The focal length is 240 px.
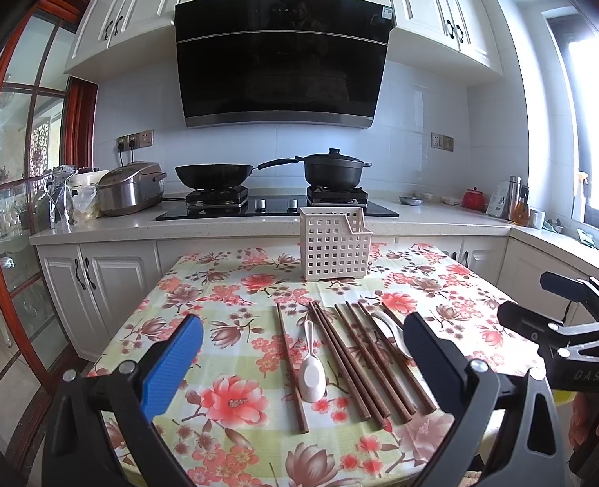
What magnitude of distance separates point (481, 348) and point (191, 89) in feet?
4.224

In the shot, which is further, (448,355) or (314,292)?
(314,292)

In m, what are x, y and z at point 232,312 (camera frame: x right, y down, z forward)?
(-0.118, 0.121, 0.402)

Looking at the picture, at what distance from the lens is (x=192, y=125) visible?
3.221ft

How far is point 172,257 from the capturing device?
2.190 feet

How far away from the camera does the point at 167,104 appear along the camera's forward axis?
100.3 centimetres

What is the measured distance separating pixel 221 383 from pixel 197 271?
0.361 m

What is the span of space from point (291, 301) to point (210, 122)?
3.157ft

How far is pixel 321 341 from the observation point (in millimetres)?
334

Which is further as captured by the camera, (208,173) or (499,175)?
(499,175)

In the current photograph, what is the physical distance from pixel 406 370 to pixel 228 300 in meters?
0.330

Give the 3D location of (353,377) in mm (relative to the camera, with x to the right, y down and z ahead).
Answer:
(65, 163, 259)

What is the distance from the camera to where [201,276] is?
21.23 inches

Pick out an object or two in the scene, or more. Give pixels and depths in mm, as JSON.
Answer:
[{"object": "black wok", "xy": [214, 175], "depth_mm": 772}, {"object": "lidded black pot", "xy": [333, 170], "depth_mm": 827}, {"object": "black range hood", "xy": [282, 57], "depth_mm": 790}]

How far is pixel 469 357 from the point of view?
0.263m

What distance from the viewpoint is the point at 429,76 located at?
104.5 centimetres

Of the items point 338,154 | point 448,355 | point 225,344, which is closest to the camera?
point 448,355

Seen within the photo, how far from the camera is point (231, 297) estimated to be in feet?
1.484
